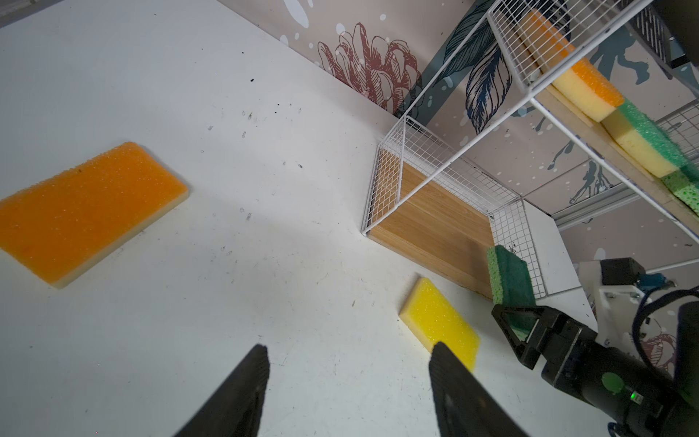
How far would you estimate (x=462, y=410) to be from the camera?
2.73 inches

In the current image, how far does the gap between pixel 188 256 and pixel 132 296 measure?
0.05 meters

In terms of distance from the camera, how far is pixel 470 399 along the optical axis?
67mm

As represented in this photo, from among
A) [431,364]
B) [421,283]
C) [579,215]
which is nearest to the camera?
[431,364]

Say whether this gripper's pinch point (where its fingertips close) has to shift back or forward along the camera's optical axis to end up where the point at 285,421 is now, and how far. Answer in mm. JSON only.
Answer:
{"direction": "forward", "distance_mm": 124}

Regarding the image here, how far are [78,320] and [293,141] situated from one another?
0.943 feet

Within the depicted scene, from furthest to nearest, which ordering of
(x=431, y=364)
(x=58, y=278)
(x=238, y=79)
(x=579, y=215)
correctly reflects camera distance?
(x=579, y=215)
(x=238, y=79)
(x=58, y=278)
(x=431, y=364)

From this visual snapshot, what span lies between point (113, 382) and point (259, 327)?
4.14 inches

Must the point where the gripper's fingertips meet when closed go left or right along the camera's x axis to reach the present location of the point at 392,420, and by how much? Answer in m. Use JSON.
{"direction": "right", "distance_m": 0.048}

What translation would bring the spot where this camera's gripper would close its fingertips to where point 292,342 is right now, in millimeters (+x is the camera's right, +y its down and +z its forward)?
(-55, 72, 156)

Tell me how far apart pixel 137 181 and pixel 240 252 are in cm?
11.1

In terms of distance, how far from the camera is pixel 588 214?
28.90 inches

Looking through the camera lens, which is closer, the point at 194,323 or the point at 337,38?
the point at 194,323

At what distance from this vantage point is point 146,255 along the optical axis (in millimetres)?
223

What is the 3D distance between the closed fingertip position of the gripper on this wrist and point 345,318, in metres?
0.20

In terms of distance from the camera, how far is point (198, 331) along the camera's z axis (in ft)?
0.71

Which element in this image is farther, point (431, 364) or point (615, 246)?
point (615, 246)

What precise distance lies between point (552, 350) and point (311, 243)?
0.28m

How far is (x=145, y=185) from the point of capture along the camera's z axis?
0.756 feet

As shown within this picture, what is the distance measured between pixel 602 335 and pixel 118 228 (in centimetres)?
47.6

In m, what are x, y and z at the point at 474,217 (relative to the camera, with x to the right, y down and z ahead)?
(0.261, 0.009, 0.508)

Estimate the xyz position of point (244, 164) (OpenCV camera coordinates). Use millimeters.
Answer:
(-133, -58, 315)

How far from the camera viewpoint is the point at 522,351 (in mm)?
279

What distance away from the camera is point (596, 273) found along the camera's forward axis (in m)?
0.28

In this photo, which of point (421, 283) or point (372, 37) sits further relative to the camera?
point (372, 37)

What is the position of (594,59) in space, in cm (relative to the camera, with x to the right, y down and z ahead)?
(48.6, -28.3, 48.2)

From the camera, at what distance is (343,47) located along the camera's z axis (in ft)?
1.67
